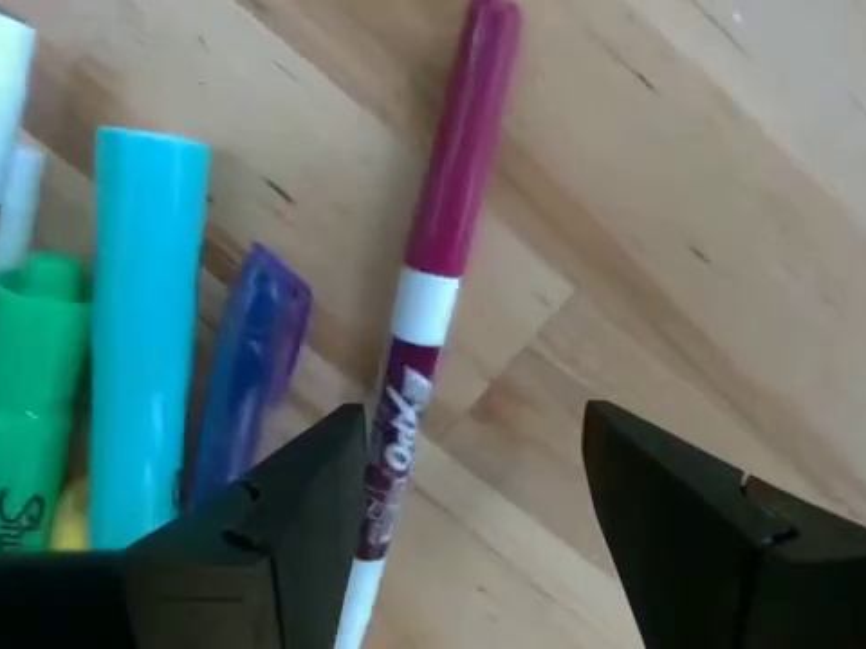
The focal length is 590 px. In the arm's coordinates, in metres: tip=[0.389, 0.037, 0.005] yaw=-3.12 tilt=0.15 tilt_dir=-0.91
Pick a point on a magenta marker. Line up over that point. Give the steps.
Magenta marker: pixel (442, 235)
Where the gripper would land: (480, 395)
Error right in the picture: about -0.008 m
Error up in the picture: about 0.034 m
Picture right, in the arm's axes = (cos(yaw), sin(yaw)) = (cos(-3.12), sin(-3.12)) = (-1.000, -0.022)
Picture up, in the arm's axes = (-sin(yaw), cos(yaw)) = (0.022, -1.000)
Move = error right * picture right + error up * picture up = -0.008 * (-1.000, -0.022) + 0.034 * (0.022, -1.000) = (0.009, -0.034) m
New position = tip + move = (0.389, 0.037) + (0.009, -0.034) = (0.398, 0.003) m
Distance to move = sqrt(0.009^2 + (-0.034)^2) = 0.035 m
Lined up already (within 0.02 m)? 0.035 >= 0.02, so no
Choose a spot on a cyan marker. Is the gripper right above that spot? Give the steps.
Cyan marker: pixel (147, 309)
Where the gripper would land: (480, 395)
Error right in the picture: about -0.059 m
Error up in the picture: about 0.022 m
Picture right, in the arm's axes = (cos(yaw), sin(yaw)) = (cos(-3.12), sin(-3.12)) = (-1.000, -0.022)
Picture up, in the arm's axes = (-sin(yaw), cos(yaw)) = (0.022, -1.000)
Move = error right * picture right + error up * picture up = -0.059 * (-1.000, -0.022) + 0.022 * (0.022, -1.000) = (0.059, -0.021) m
New position = tip + move = (0.389, 0.037) + (0.059, -0.021) = (0.448, 0.016) m
Distance to move = sqrt(0.059^2 + (-0.021)^2) = 0.063 m
Lined up (within 0.02 m)? 0.063 >= 0.02, so no
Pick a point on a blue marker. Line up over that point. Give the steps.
Blue marker: pixel (244, 368)
Where the gripper would land: (480, 395)
Error right in the picture: about -0.045 m
Error up in the picture: about 0.009 m
Picture right, in the arm's axes = (cos(yaw), sin(yaw)) = (cos(-3.12), sin(-3.12)) = (-1.000, -0.022)
Picture up, in the arm's axes = (-sin(yaw), cos(yaw)) = (0.022, -1.000)
Move = error right * picture right + error up * picture up = -0.045 * (-1.000, -0.022) + 0.009 * (0.022, -1.000) = (0.045, -0.008) m
New position = tip + move = (0.389, 0.037) + (0.045, -0.008) = (0.434, 0.029) m
Distance to move = sqrt(0.045^2 + (-0.008)^2) = 0.046 m
Lined up already (within 0.02 m)? 0.046 >= 0.02, so no
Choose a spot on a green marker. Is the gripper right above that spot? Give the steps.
Green marker: pixel (27, 397)
Where the gripper would land: (480, 395)
Error right in the picture: about -0.083 m
Error up in the picture: about 0.005 m
Picture right, in the arm's axes = (cos(yaw), sin(yaw)) = (cos(-3.12), sin(-3.12)) = (-1.000, -0.022)
Picture up, in the arm's axes = (-sin(yaw), cos(yaw)) = (0.022, -1.000)
Move = error right * picture right + error up * picture up = -0.083 * (-1.000, -0.022) + 0.005 * (0.022, -1.000) = (0.083, -0.003) m
New position = tip + move = (0.389, 0.037) + (0.083, -0.003) = (0.472, 0.034) m
Distance to move = sqrt(0.083^2 + (-0.003)^2) = 0.083 m
Lined up (within 0.02 m)? 0.083 >= 0.02, so no
